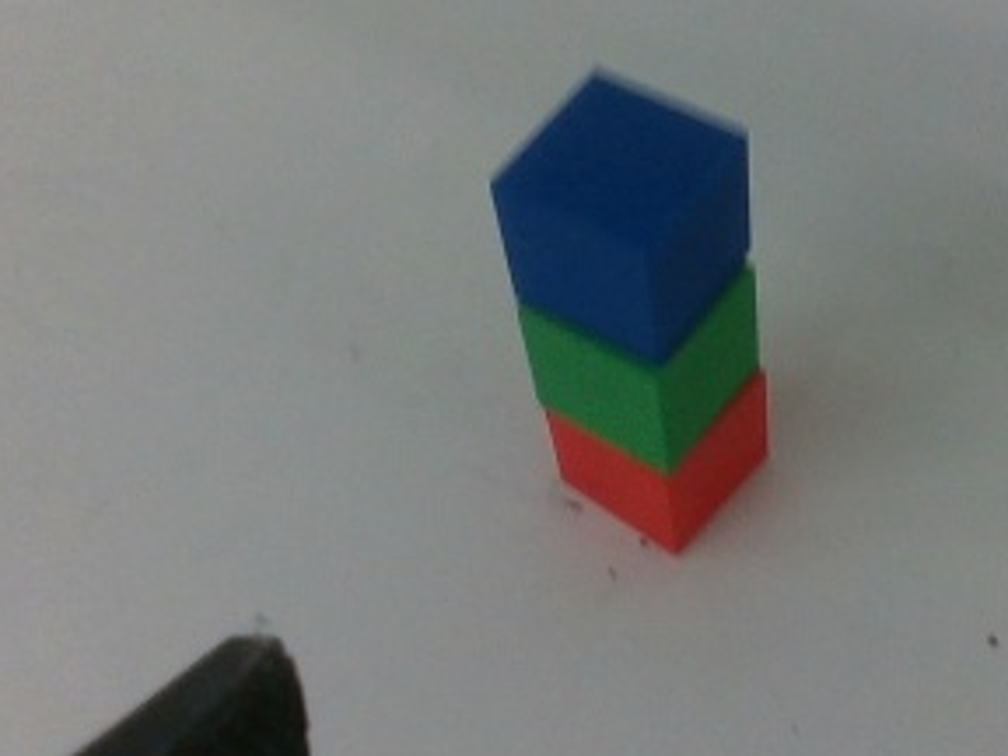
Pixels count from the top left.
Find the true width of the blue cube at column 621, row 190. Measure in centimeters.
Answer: 7.0
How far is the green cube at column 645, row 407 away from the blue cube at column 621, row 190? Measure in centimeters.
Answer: 7.6
